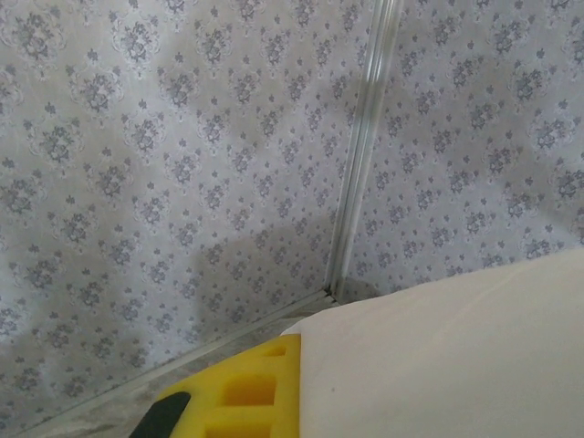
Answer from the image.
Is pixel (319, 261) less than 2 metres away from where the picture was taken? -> yes
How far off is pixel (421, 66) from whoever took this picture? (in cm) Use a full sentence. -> From the lens, pixel (421, 66) is about 70.6 centimetres away.
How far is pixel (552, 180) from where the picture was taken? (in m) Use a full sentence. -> The distance between the lens and pixel (552, 180) is 0.584 metres.
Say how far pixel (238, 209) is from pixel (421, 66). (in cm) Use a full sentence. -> distance from pixel (238, 209) to pixel (421, 66) is roughly 46.3 centimetres
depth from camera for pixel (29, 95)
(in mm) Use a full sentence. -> The depth of pixel (29, 95) is 435 millimetres.
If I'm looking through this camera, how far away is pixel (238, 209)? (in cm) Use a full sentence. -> Relative to the camera, pixel (238, 209) sits at a depth of 72.6 centimetres.
